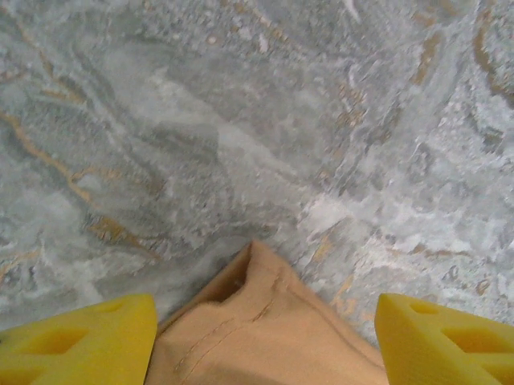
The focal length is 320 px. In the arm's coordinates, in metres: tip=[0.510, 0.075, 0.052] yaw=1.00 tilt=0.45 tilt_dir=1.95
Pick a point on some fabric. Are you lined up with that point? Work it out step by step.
Fabric: at (255, 328)
Spot straight below the gripper: (245, 278)
Gap right in the picture ≈ 0.004 m
Gap up in the picture ≈ -0.019 m
Picture right, in the arm's axes = (cos(yaw), sin(yaw)) = (cos(1.00), sin(1.00)) = (0.540, 0.841)
Picture up, in the arm's axes = (-sin(yaw), cos(yaw)) = (-0.841, 0.540)
Move = gap right × picture right + gap up × picture up = 0.004 × (0.540, 0.841) + (-0.019) × (-0.841, 0.540) = (0.018, -0.007) m
New position = tip + move = (0.510, 0.075) + (0.018, -0.007) = (0.528, 0.068) m
Length of the move = √(0.018² + (-0.007)²) = 0.019 m
Lined up (within 0.02 m)? 0.019 < 0.02, so yes
